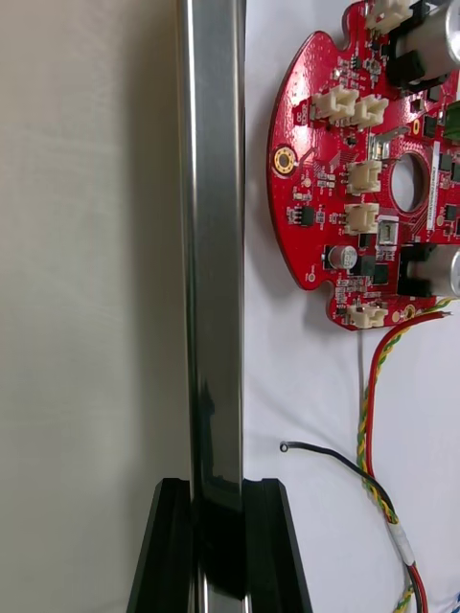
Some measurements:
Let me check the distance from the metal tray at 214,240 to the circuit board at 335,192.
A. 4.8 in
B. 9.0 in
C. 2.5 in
C
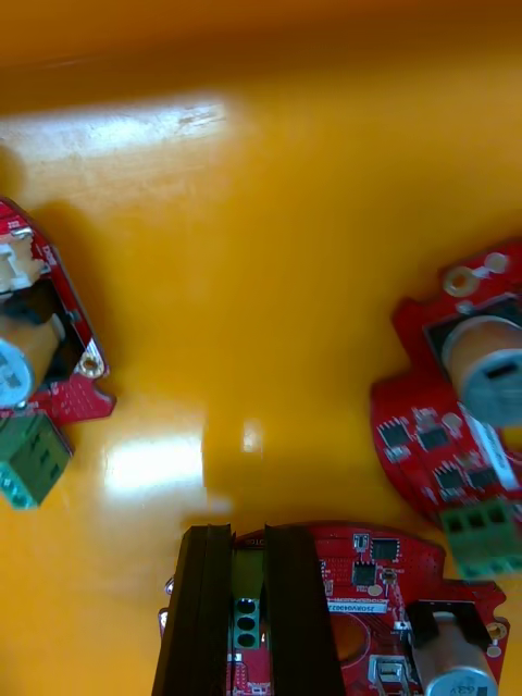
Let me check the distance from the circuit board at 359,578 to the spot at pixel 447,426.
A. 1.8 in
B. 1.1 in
A
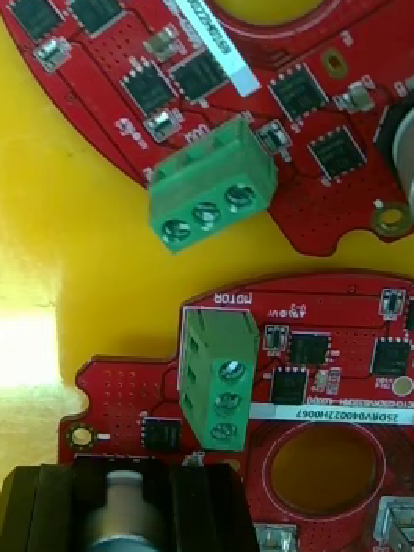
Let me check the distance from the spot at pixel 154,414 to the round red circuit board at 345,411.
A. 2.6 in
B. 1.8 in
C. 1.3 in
C
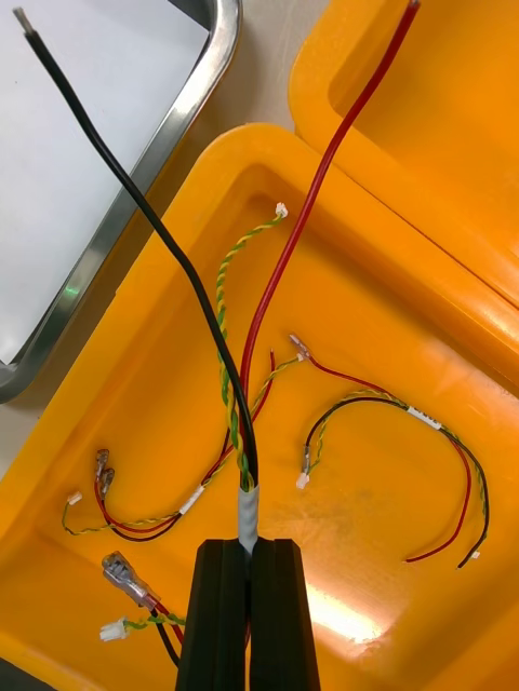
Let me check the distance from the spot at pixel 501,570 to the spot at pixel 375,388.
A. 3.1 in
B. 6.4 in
B
